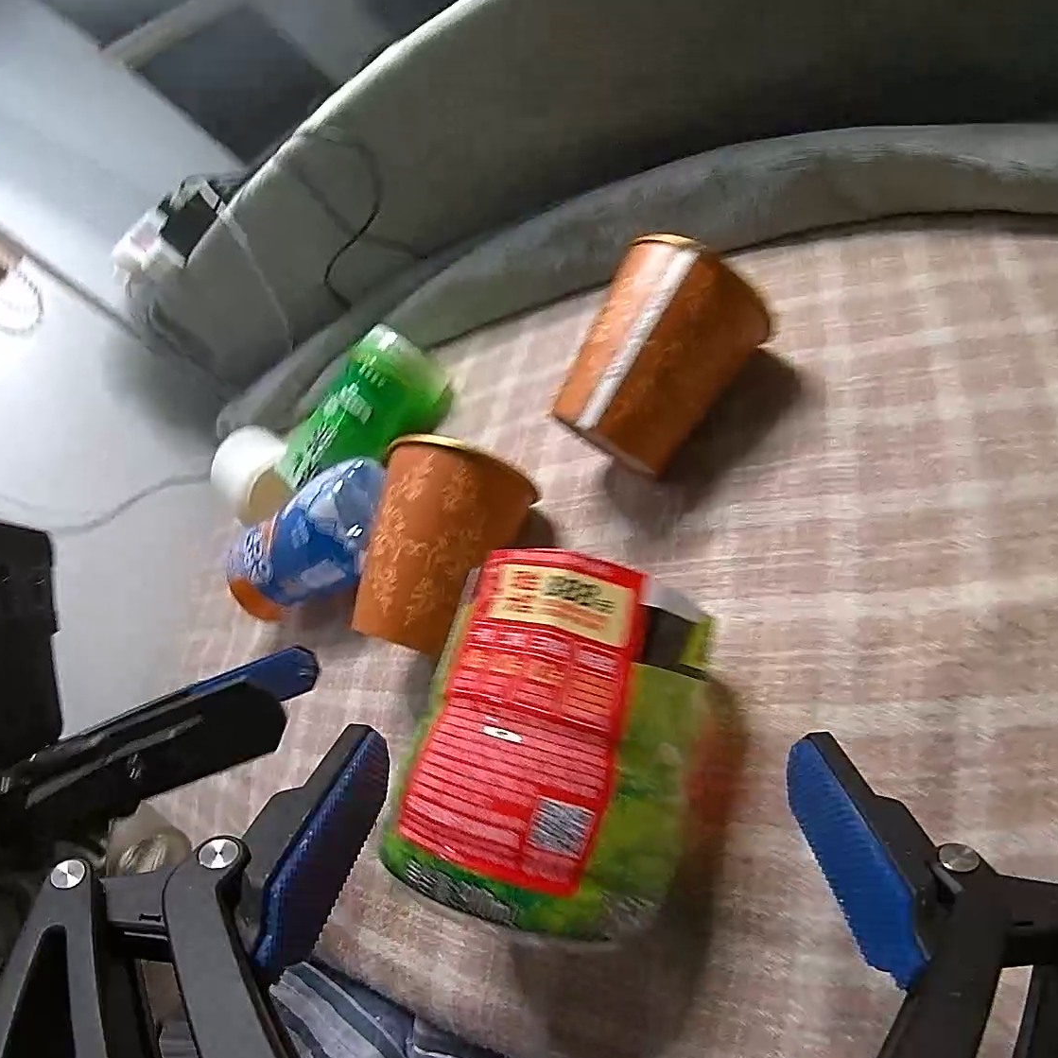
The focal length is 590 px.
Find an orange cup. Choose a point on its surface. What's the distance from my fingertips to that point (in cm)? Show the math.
Where the fingertips would meet: pixel (587, 742), depth ~ 12.9 cm
Orange cup: pixel (450, 505), depth ~ 22.6 cm
Ahead = object depth - fingertip depth = 22.6 - 12.9 = 9.7 cm
Right of the fingertips ~ -5.3 cm
Down from the fingertips ~ -6.7 cm
Straight-line distance = sqrt(ahead**2 + right**2 + down**2) = sqrt(9.7**2 + (-5.3)**2 + (-6.7)**2) = 12.9 cm
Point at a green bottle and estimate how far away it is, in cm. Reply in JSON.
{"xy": [388, 394], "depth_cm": 33.0}
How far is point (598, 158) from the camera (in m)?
0.285
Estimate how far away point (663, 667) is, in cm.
14.5
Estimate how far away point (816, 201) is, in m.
0.234
